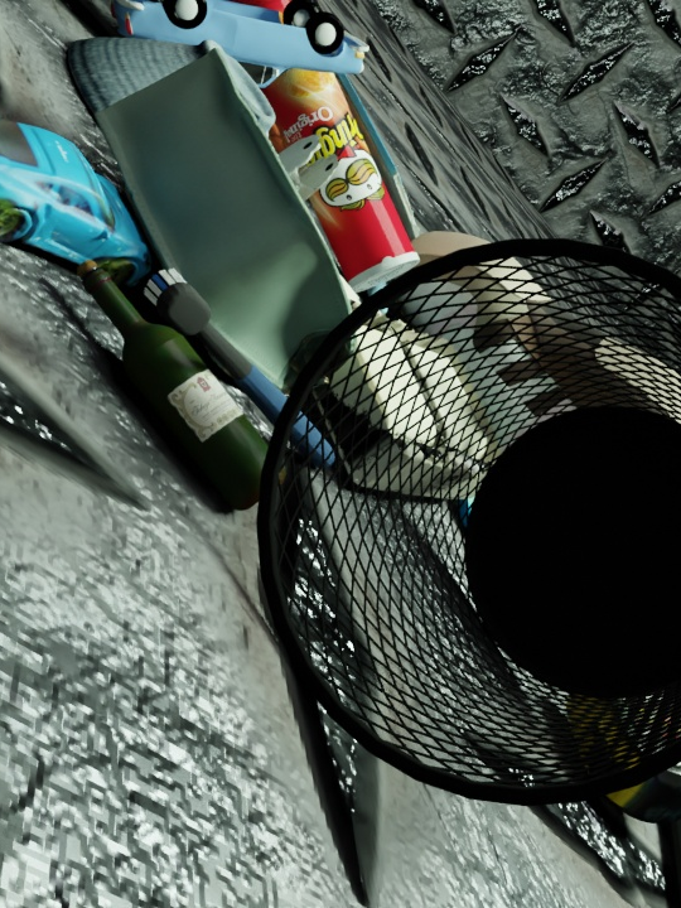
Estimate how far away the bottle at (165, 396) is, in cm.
42.0
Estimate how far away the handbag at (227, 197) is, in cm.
50.6
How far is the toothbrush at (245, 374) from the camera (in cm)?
44.8
